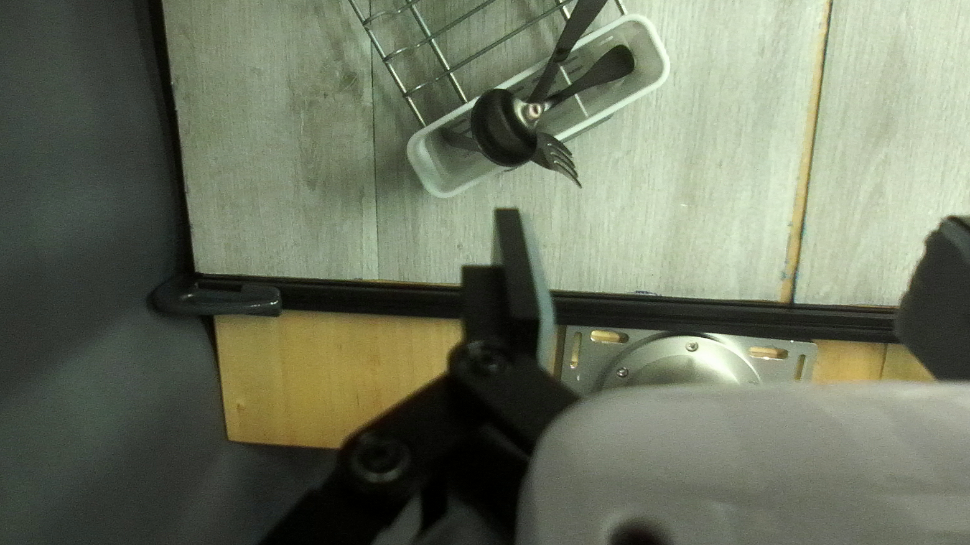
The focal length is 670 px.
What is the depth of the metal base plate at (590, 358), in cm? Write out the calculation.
True size ~ 18.8 cm
Opposite edges: (562, 359), (812, 369)
Apparent size = sqrt((812 - 562)**2 + (369 - 359)**2) = 250 px
Distance = focal length * true size / apparent size = 670 * 18.8 / 250 = 50.4 cm
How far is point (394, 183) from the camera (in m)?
0.52
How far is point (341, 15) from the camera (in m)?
0.48
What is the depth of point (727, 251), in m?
0.50
